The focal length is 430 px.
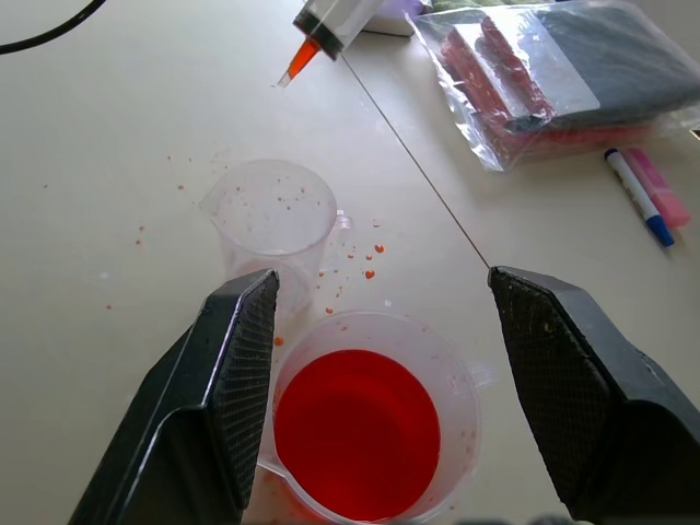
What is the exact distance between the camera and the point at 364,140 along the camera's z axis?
1.372ft

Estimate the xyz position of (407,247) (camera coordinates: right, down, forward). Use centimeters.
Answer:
(5.2, -1.0, 35.9)

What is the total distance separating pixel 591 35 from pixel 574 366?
0.522 metres

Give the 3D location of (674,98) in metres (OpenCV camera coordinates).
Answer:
(0.337, -0.164, 0.438)

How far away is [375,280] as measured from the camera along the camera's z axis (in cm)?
33.7

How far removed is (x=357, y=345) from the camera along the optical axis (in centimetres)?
22.6

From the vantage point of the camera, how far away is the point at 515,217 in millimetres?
395

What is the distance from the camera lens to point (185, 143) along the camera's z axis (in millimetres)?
377

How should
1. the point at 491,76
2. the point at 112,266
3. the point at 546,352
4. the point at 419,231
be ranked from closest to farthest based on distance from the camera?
the point at 546,352 → the point at 112,266 → the point at 419,231 → the point at 491,76

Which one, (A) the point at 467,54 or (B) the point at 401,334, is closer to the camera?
(B) the point at 401,334

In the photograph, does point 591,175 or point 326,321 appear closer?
point 326,321

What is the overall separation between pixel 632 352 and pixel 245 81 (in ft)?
1.448

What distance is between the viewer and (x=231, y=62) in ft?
1.464

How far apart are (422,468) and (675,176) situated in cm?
43.3

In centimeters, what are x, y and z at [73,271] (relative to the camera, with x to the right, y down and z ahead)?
(-19.1, 0.8, 30.4)

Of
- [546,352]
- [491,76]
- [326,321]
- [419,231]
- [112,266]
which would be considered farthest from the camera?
[491,76]

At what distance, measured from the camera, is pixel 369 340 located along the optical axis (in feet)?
0.733

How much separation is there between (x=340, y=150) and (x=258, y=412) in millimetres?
353

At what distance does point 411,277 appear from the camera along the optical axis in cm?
34.4

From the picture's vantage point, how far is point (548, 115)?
15.73 inches

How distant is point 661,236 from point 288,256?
0.360 meters

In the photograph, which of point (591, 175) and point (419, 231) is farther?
point (591, 175)

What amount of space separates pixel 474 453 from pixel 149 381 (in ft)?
0.556
